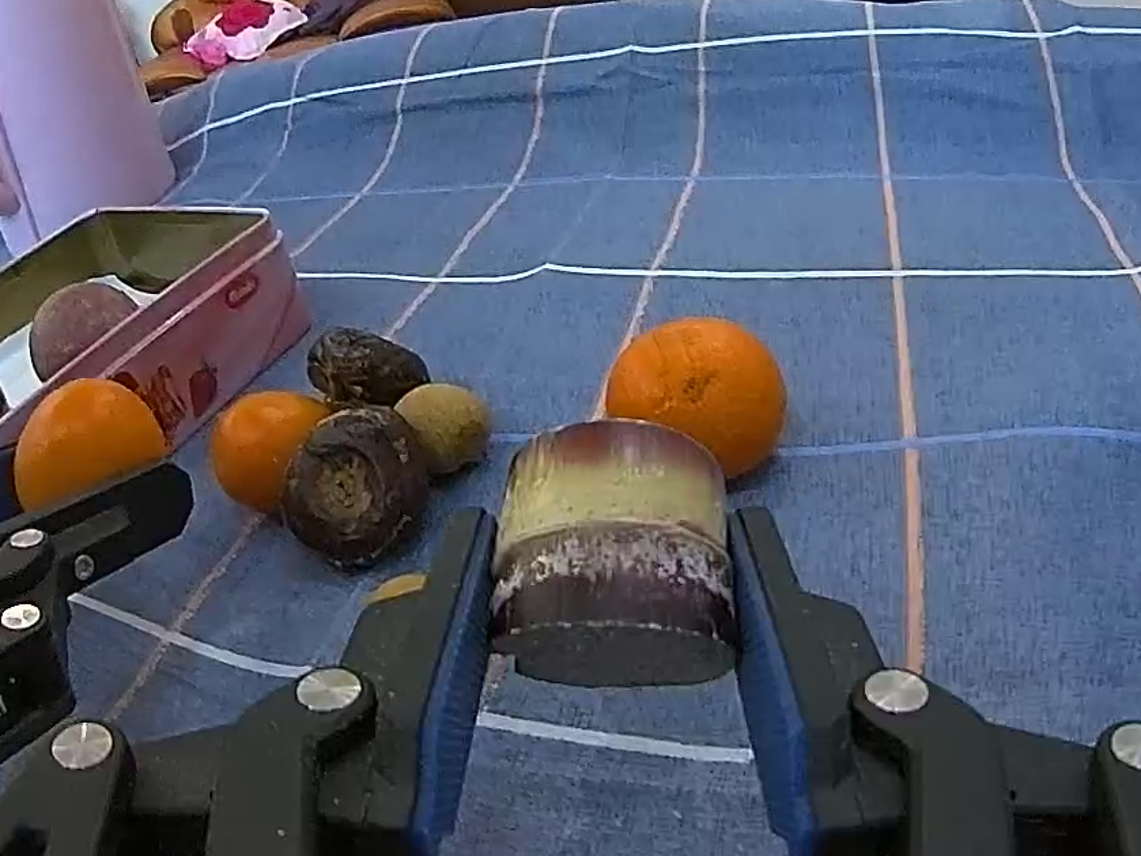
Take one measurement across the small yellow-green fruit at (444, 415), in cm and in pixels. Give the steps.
Physical span ≈ 2.5 cm
Edge pixels: (427, 382), (470, 464)
Span in pixels = √((470 - 427)² + (464 - 382)²) = 93 px
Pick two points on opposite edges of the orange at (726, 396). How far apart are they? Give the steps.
Physical span ≈ 4.4 cm
Edge pixels: (626, 345), (782, 425)
Span in pixels = √((782 - 626)² + (425 - 345)²) = 175 px
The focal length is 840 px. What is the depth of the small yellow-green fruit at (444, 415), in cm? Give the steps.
Depth = focal length · physical span / span in pixels = 840 · 2.5 / 93 = 22.6 cm
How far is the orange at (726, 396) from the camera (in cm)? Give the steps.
Depth = focal length · physical span / span in pixels = 840 · 4.4 / 175 = 21.1 cm
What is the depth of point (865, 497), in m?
0.196
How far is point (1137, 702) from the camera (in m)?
0.129
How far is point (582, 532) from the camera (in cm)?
10.1
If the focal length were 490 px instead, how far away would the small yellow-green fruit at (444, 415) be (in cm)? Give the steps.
Depth = focal length · physical span / span in pixels = 490 · 2.5 / 93 = 13.2 cm
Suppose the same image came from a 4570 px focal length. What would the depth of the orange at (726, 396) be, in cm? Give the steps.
Depth = focal length · physical span / span in pixels = 4570 · 4.4 / 175 = 114.9 cm
